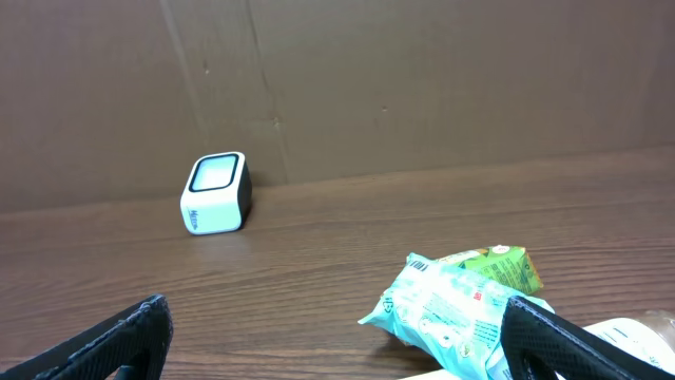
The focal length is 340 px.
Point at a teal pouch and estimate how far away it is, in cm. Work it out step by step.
Location: (441, 305)
Edges: (433, 356), (478, 274)
Span in the image = √((478 − 433)² + (356 − 274)²) = 94 px
Physical span ≈ 7.0 cm
Depth = focal length × physical span / span in the image = 340 × 7.0 / 94 = 25.3 cm
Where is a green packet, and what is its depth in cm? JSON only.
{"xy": [502, 262], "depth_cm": 29.3}
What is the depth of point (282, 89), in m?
0.591
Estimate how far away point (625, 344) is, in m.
0.219
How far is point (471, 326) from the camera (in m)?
0.235
